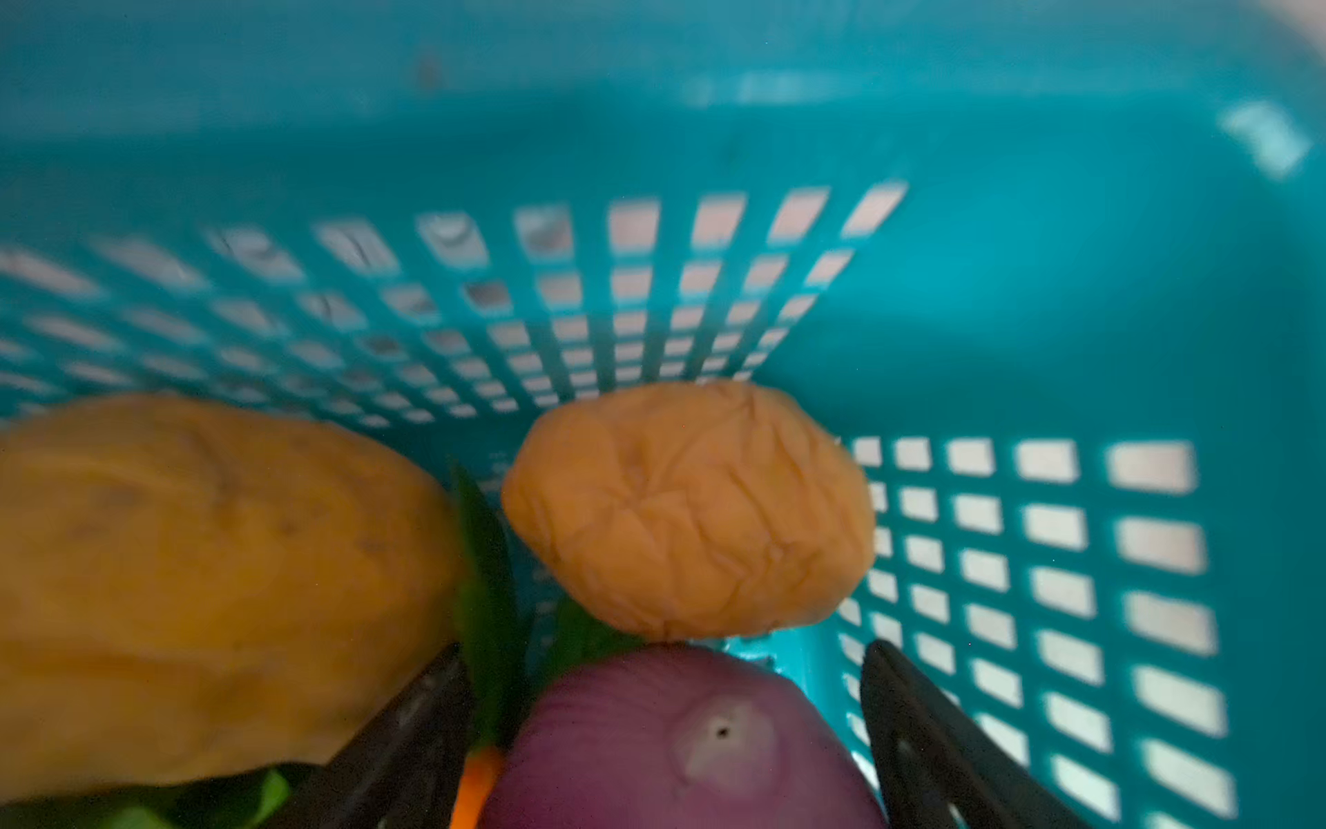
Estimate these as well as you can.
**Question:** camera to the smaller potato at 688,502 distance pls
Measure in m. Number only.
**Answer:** 0.085

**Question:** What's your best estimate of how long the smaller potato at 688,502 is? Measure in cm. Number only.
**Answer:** 7.3

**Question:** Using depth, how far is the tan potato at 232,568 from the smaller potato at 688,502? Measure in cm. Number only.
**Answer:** 7.1

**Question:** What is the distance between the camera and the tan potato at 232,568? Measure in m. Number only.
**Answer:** 0.069

